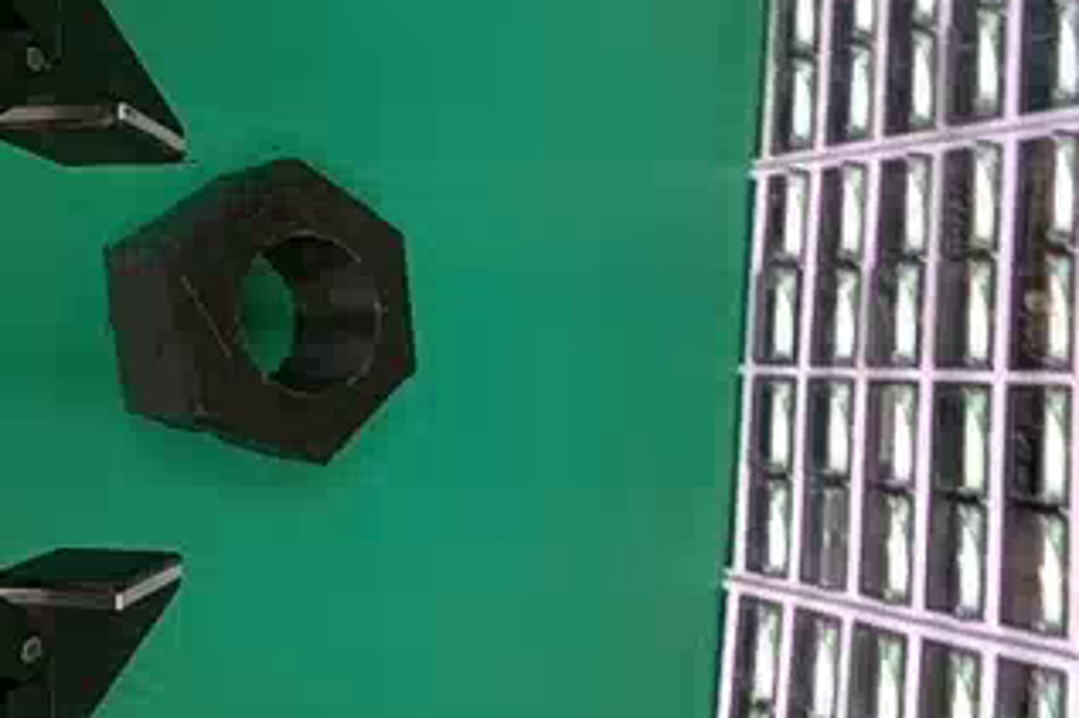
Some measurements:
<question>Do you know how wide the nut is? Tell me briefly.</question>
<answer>The nut: about 9.2 centimetres.</answer>
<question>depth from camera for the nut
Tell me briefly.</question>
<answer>Roughly 20.4 centimetres.</answer>
